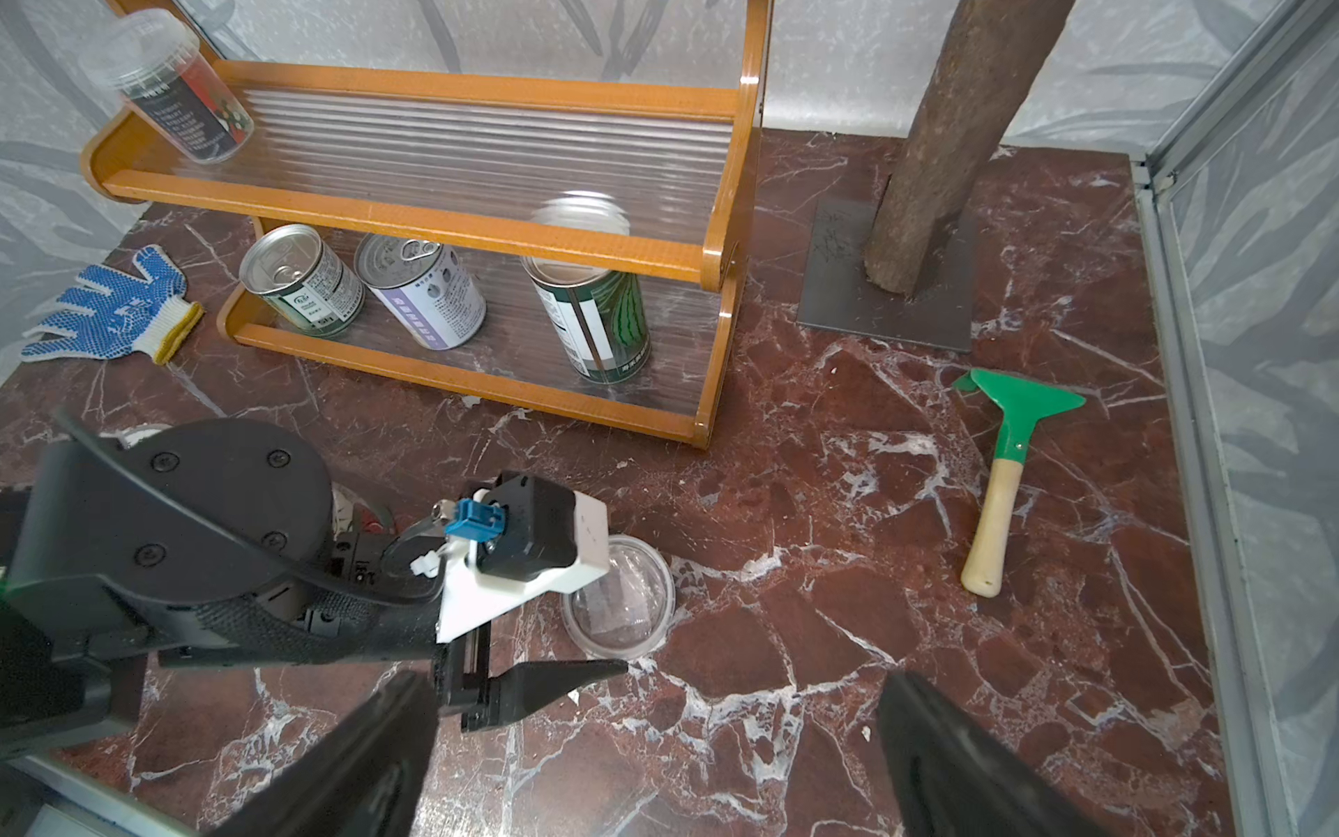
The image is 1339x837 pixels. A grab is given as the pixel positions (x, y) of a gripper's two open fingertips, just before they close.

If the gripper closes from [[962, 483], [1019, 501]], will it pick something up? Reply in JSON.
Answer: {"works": true}

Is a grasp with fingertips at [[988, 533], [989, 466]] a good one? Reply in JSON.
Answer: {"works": false, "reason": "too_narrow"}

